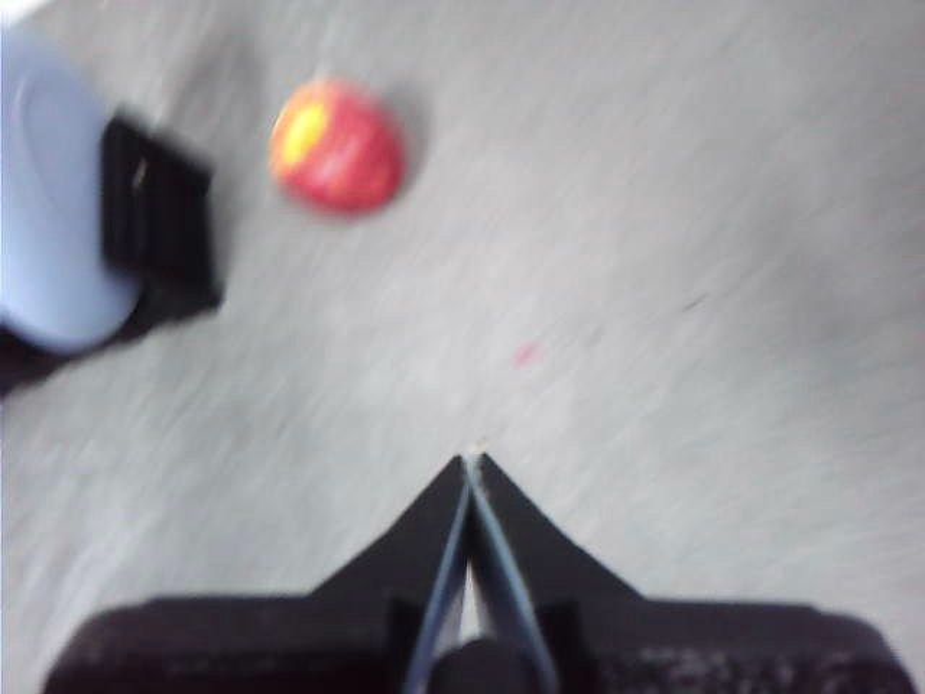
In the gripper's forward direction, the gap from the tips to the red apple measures 25.8 cm.
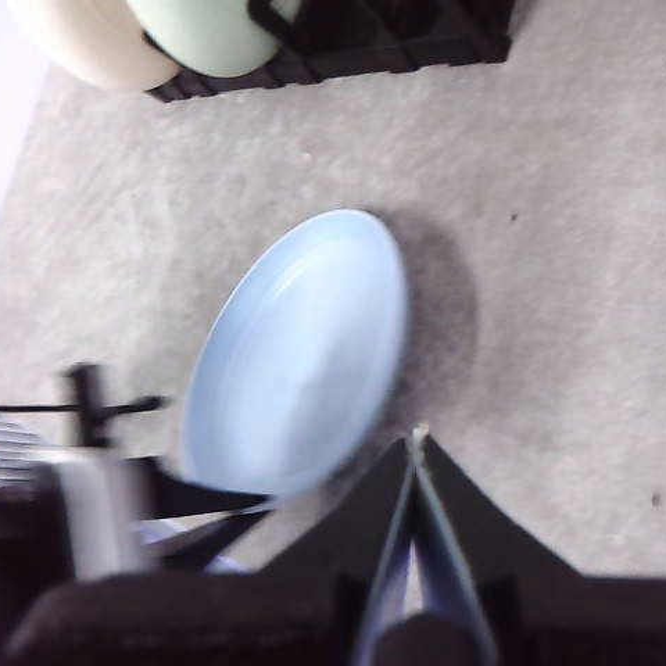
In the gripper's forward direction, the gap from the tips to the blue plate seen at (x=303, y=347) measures 28.5 cm.
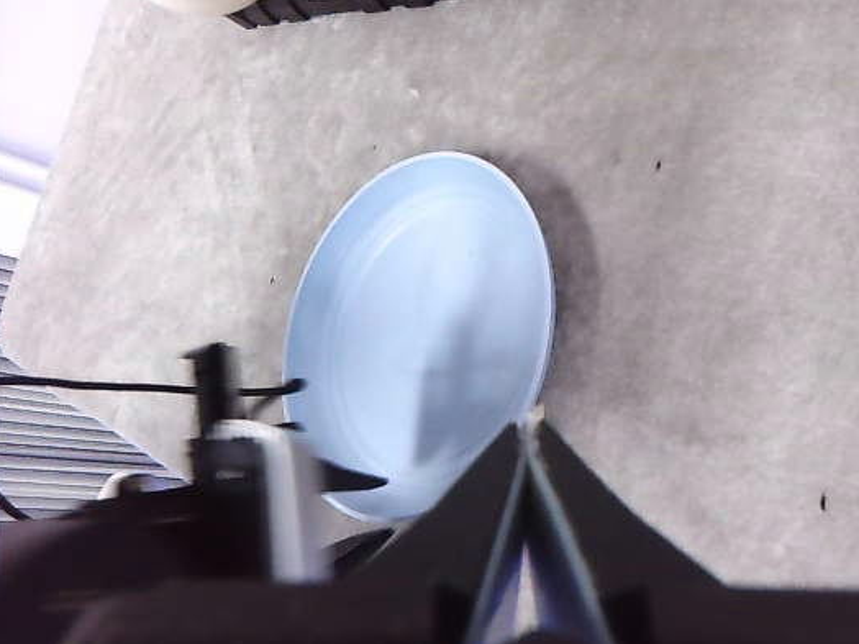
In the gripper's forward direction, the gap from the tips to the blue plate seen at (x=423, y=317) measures 27.9 cm.
